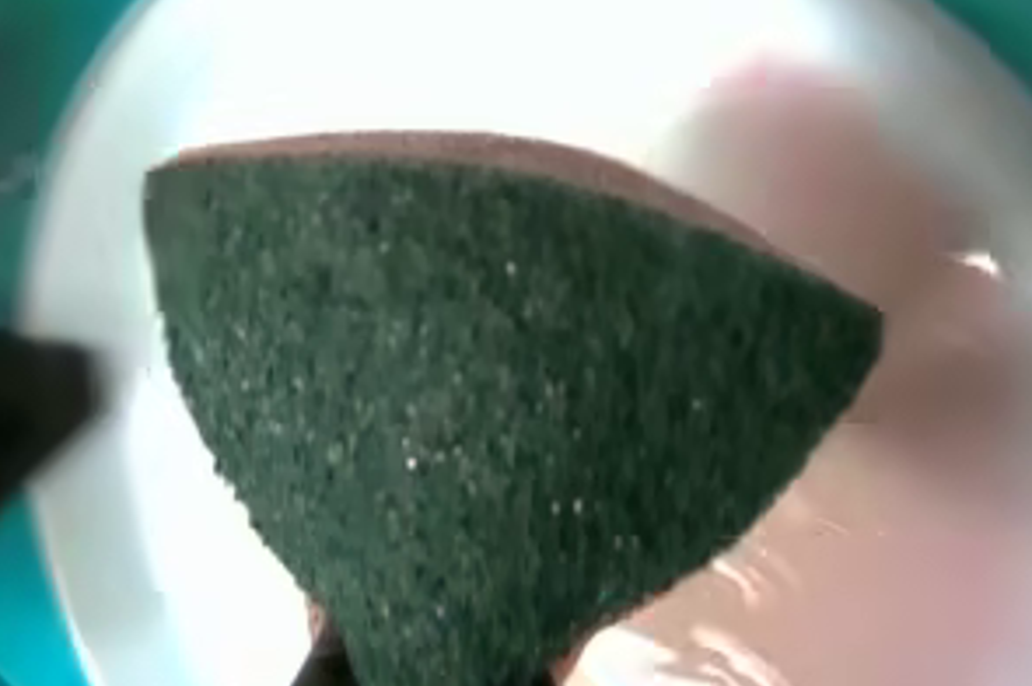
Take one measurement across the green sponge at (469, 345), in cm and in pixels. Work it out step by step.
Real size ~ 4.5 cm
Edge pixels: (294, 141), (672, 582)
Size in the image = sqrt((672 - 294)**2 + (582 - 141)**2) = 581 px
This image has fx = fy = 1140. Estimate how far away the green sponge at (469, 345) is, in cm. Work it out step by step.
Distance = focal length * real size / size in the image = 1140 * 4.5 / 581 = 8.8 cm
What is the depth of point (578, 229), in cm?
8.5
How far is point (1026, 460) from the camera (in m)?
0.14
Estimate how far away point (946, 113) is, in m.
0.14
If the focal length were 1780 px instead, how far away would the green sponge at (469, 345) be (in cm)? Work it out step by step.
Distance = focal length * real size / size in the image = 1780 * 4.5 / 581 = 13.8 cm
